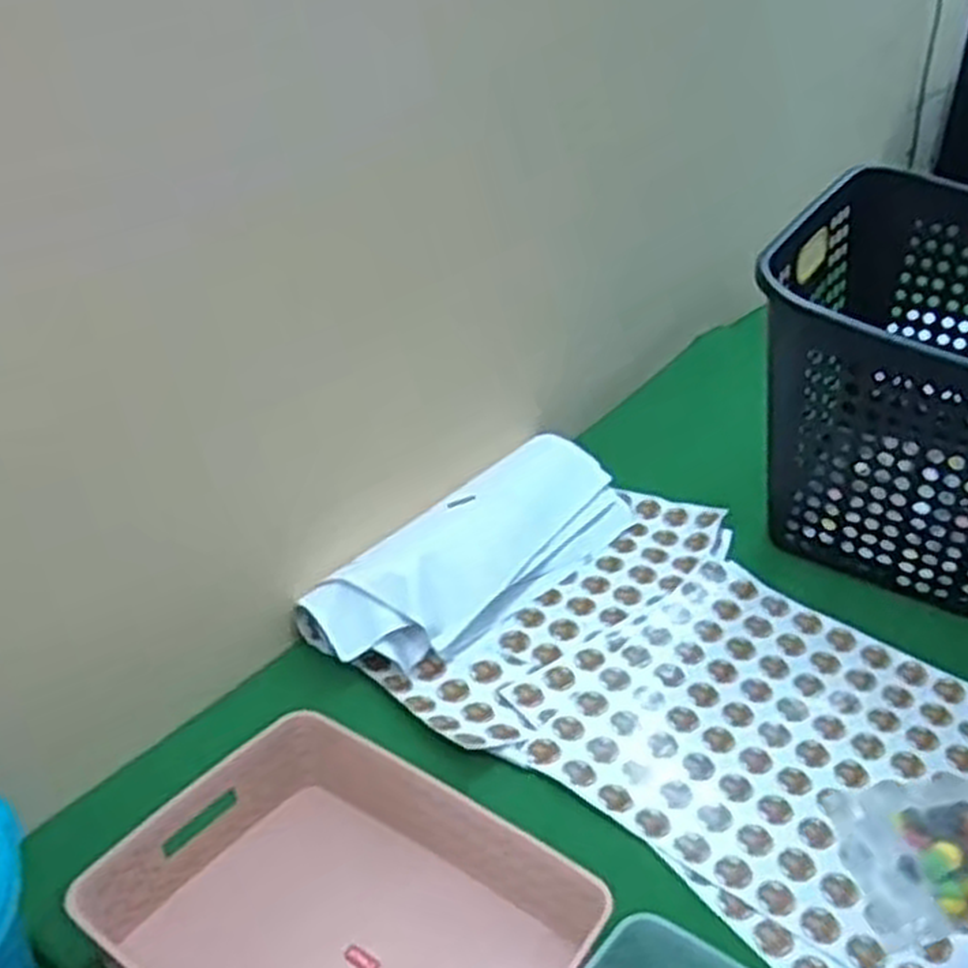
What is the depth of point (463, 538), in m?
1.061
